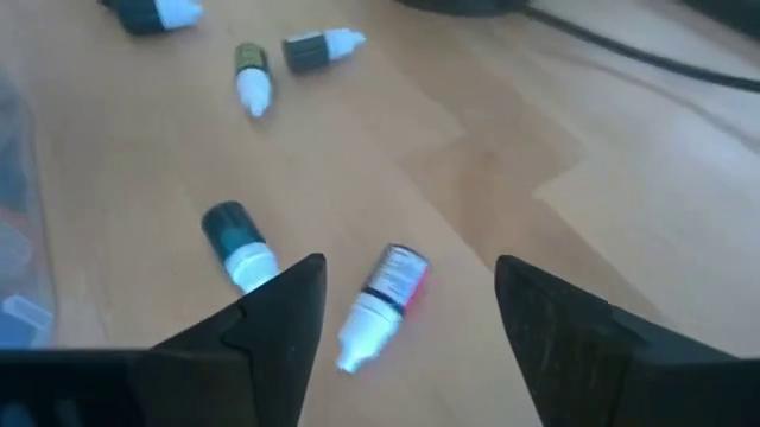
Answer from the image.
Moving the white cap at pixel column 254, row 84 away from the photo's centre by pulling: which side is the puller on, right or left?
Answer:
left
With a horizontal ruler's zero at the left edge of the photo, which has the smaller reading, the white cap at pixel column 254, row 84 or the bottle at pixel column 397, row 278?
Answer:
the white cap
